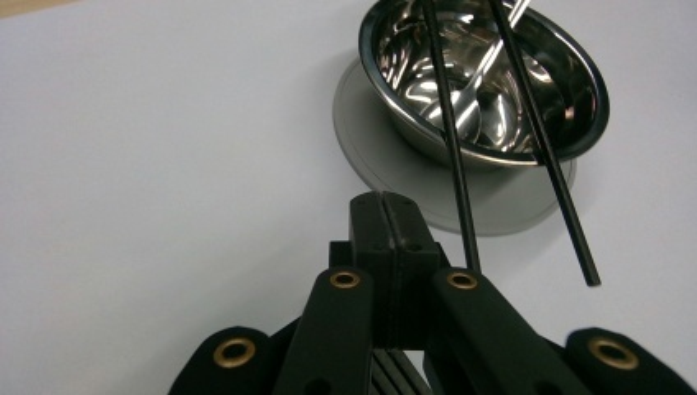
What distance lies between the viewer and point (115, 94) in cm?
20.8

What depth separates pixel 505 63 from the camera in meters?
0.23

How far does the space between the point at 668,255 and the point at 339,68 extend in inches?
9.17

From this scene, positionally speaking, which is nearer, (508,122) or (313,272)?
(313,272)

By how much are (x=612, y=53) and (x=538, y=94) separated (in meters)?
0.15

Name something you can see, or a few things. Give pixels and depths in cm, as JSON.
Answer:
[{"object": "bowl", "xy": [387, 91], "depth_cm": 16.7}, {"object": "metal spoon", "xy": [472, 106], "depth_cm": 21.3}, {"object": "mat", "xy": [370, 140], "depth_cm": 21.1}]

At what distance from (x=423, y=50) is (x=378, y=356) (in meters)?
0.18

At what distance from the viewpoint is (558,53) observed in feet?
0.70

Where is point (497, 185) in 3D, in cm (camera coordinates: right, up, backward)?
(8.7, 0.7, -20.8)

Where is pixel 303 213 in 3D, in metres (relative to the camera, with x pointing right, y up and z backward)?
(-0.024, -0.008, -0.187)

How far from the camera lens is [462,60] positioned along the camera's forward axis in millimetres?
239

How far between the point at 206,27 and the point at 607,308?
0.30 m

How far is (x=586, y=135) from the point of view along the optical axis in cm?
17.4

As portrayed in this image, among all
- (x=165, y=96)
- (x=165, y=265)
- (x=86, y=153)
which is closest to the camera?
(x=165, y=265)

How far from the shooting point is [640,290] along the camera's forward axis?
19.4 centimetres

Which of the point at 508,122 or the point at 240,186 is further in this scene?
the point at 508,122

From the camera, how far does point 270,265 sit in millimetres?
171

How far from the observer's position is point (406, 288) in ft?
0.26
